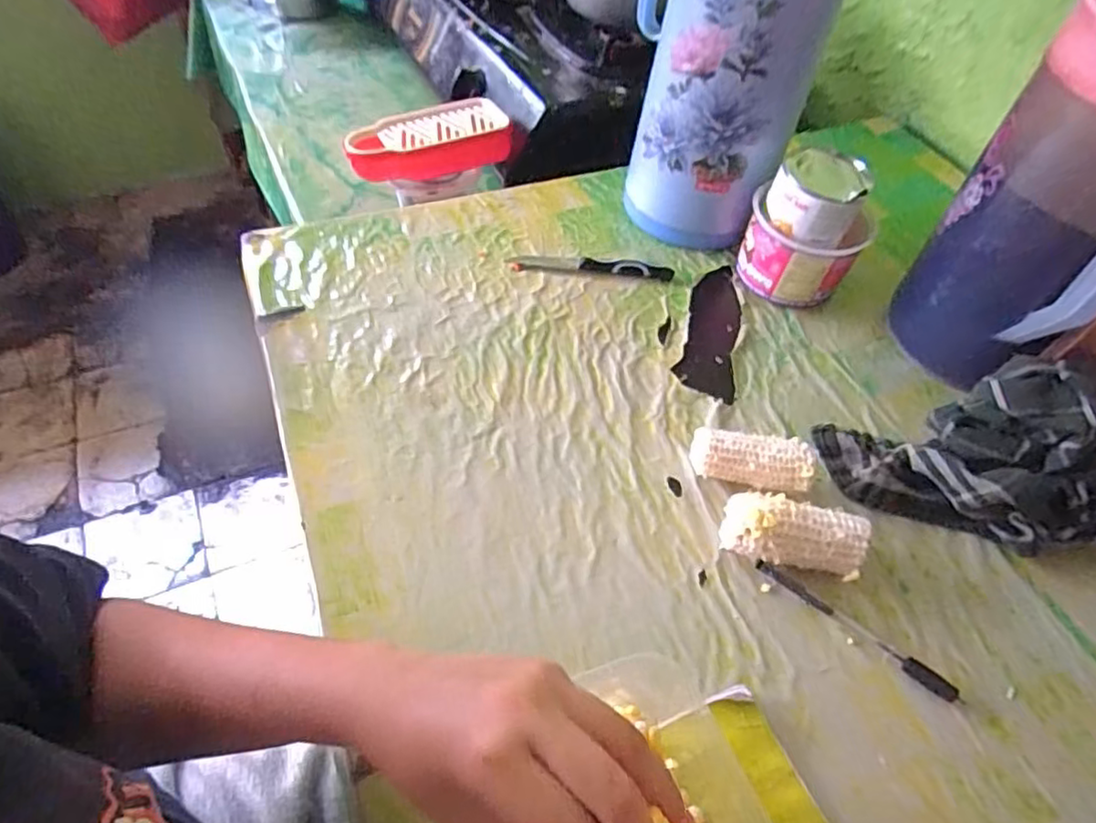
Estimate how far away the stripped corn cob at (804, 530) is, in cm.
41.4
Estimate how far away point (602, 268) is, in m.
0.584
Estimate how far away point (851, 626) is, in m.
0.389
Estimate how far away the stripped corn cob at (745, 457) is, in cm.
44.7
